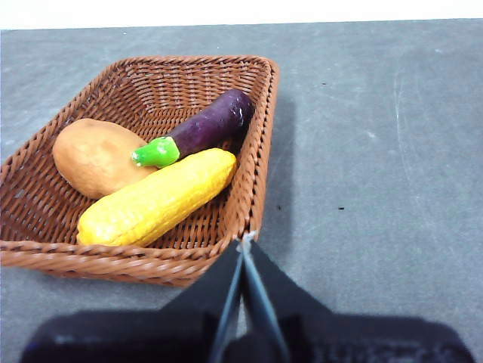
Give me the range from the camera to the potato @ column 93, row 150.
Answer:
24.7 centimeters
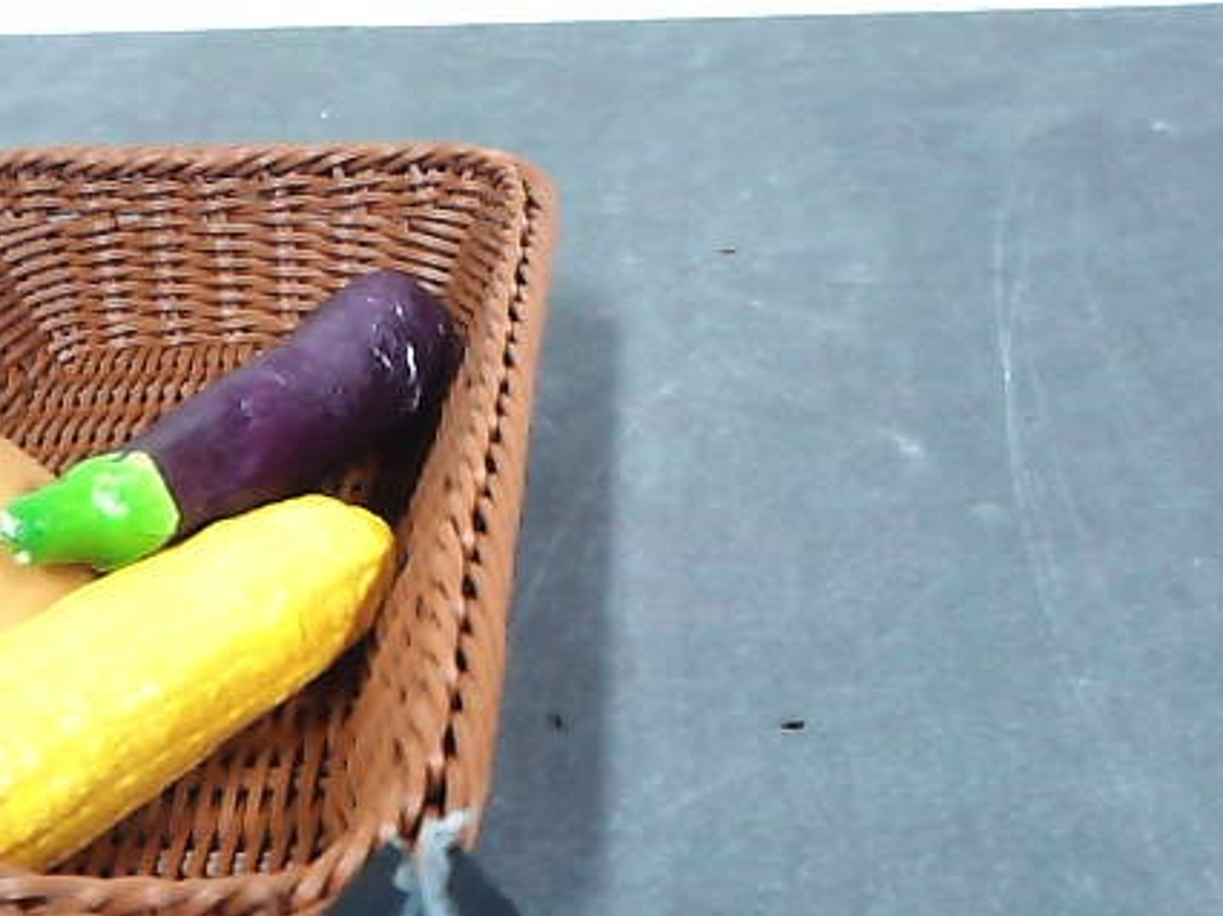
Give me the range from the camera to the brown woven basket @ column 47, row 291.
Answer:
39.9 centimeters
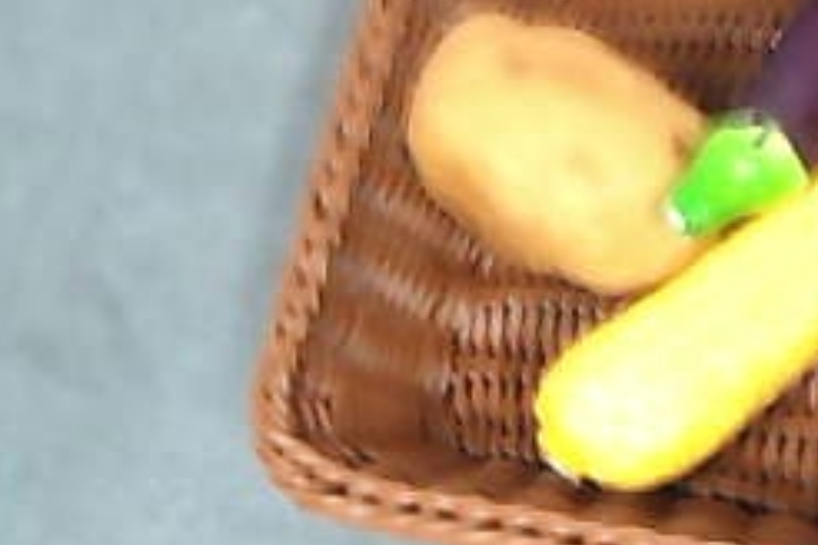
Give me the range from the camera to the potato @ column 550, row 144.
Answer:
37.2 centimeters
